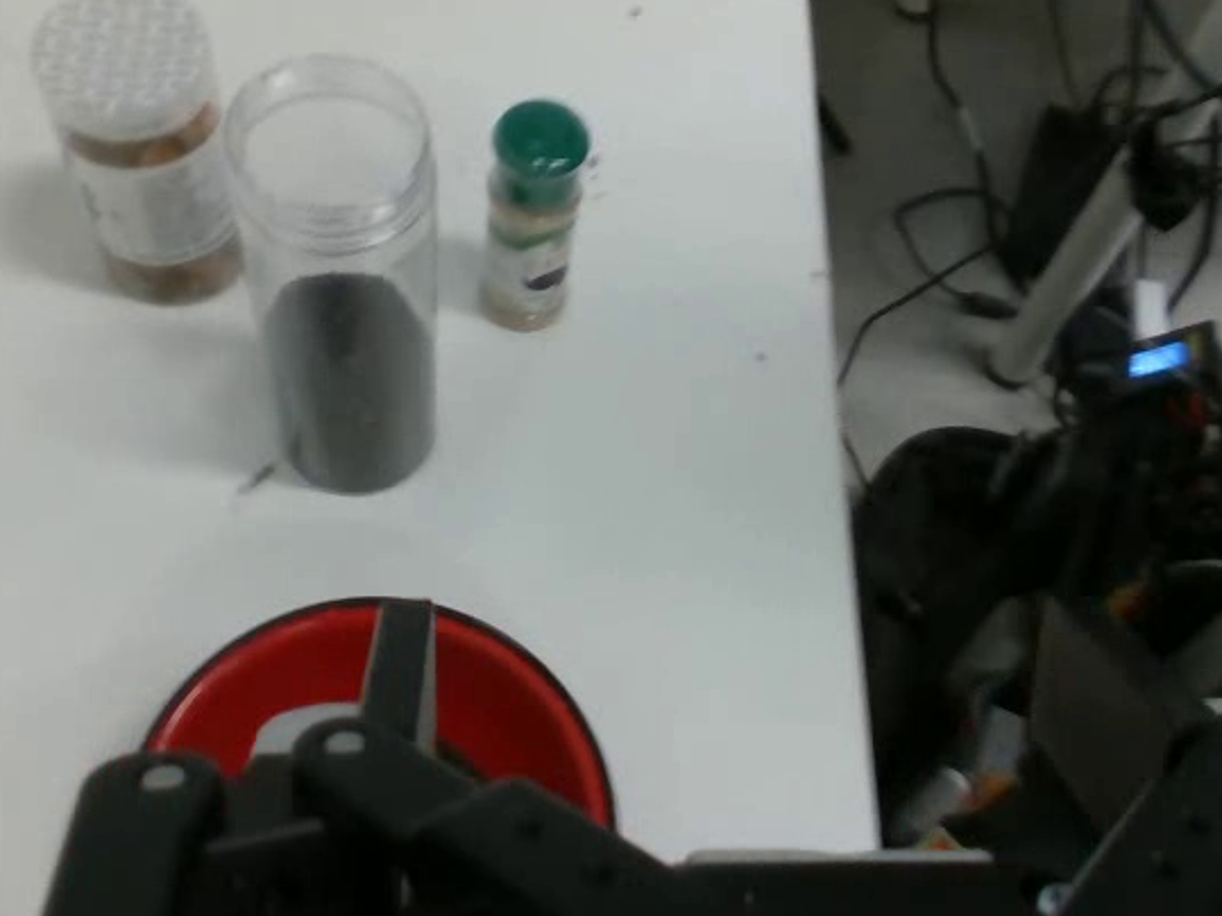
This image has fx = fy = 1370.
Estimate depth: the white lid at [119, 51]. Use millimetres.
Somewhere near 500 mm.
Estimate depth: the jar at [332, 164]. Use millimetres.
Somewhere near 423 mm.
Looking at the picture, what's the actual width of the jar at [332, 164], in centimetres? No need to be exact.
Looks like 6 cm.
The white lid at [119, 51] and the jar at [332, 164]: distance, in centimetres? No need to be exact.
The distance is about 13 cm.
